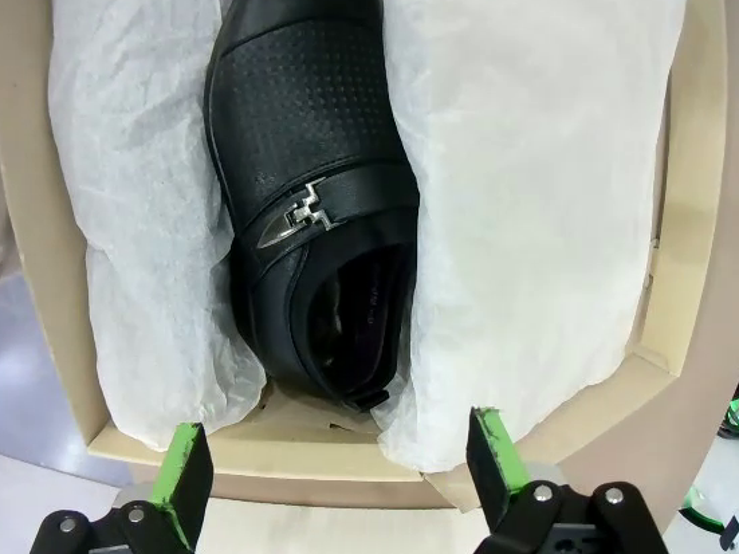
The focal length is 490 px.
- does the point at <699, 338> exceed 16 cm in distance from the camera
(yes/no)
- yes
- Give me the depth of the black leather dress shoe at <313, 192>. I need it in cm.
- about 22.0 cm
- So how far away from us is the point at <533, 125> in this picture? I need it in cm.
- about 20.3 cm
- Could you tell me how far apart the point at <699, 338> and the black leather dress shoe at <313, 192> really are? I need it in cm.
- about 34.8 cm
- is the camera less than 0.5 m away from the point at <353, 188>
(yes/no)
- yes
